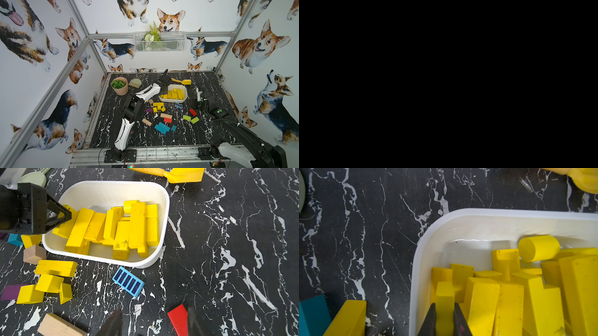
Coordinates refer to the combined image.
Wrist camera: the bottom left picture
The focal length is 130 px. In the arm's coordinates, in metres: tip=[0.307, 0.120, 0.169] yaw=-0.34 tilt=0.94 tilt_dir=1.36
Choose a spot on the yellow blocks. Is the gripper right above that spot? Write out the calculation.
Yellow blocks: pixel (114, 226)
Going straight down, the gripper lands at: (170, 311)
Offset right in the picture: about -0.108 m
Offset up in the picture: about 0.146 m
Picture right, in the arm's axes = (cos(yaw), sin(yaw)) = (cos(-0.34), sin(-0.34)) = (0.943, -0.333)
Picture up, in the arm's axes = (-sin(yaw), cos(yaw)) = (0.333, 0.943)
Move = offset right * picture right + offset up * picture up = -0.108 * (0.943, -0.333) + 0.146 * (0.333, 0.943) = (-0.053, 0.174) m
Target = tip + move = (0.307, 0.120) + (-0.053, 0.174) = (0.254, 0.294) m
Distance to move = sqrt((-0.053)^2 + 0.174^2) = 0.182 m
Lined up (within 0.02 m)? 0.182 >= 0.02, so no
